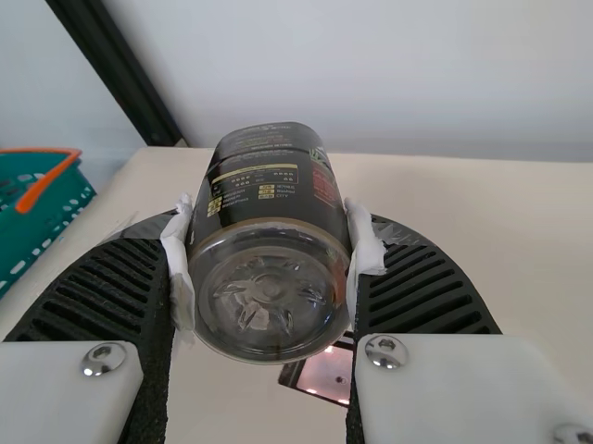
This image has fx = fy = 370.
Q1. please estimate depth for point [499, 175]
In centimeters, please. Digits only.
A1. 33.1

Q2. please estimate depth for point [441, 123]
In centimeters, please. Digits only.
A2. 38.5

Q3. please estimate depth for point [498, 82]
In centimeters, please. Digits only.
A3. 33.3

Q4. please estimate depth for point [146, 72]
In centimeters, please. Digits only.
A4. 50.3

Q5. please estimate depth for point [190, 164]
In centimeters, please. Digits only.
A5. 48.5

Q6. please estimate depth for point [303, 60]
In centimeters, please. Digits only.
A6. 39.7

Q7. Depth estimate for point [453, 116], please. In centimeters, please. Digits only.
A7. 37.4

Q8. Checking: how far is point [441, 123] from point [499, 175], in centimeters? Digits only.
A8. 8.8

